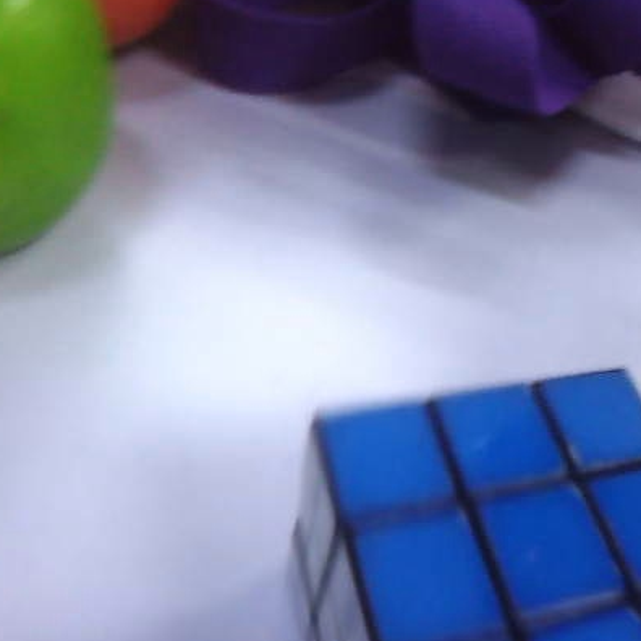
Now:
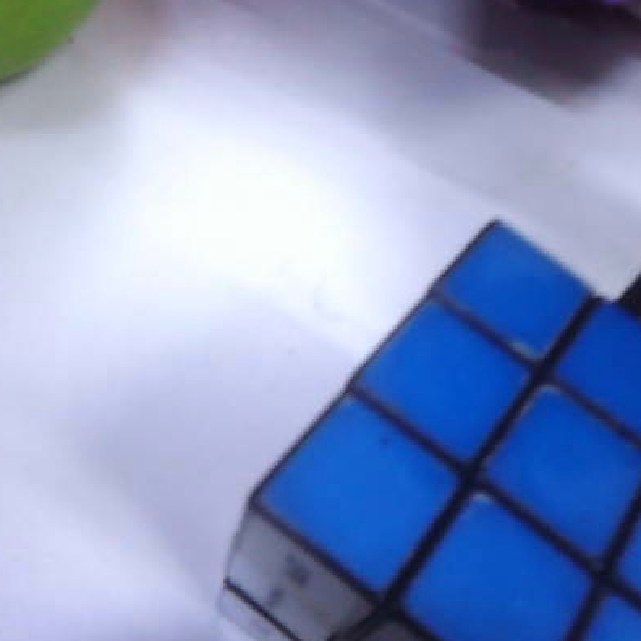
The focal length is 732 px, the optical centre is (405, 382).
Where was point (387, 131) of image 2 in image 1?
[364, 248]
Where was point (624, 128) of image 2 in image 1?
[580, 215]
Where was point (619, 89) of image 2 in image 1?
[572, 180]
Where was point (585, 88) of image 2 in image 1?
[540, 183]
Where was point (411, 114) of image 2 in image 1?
[384, 229]
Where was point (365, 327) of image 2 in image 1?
hidden
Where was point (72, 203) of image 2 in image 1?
[90, 349]
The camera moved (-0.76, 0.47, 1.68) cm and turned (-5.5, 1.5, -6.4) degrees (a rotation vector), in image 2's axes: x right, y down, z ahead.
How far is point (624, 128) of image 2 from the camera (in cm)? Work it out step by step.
Same point in image 1: (580, 215)
Lens distortion: small
With the camera's turn undone = (580, 215) rotated by (5.5, -1.5, 6.4) degrees = (586, 161)
Disparity in x = 586 - 624 = -38 px
Pixels from centre = 586 - 405 = 181 px
Depth = (focal length * move right - pixels from centre * move ahead) / disparity = (732 * (-0.76) - 181 * 1.68) / (-38) = (-556.32 - 304.08) / (-38) = -860.4 / (-38) = 22.6 cm
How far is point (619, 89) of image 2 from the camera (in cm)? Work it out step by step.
Same point in image 1: (572, 180)
Lens distortion: small
With the camera's turn undone = (572, 180) rotated by (5.5, -1.5, 6.4) degrees = (583, 123)
Disparity in x = 583 - 619 = -36 px
Pixels from centre = 583 - 405 = 178 px
Depth = (focal length * move right - pixels from centre * move ahead) / disparity = (732 * (-0.76) - 178 * 1.68) / (-36) = (-556.32 - 299.04) / (-36) = -855.36 / (-36) = 23.8 cm
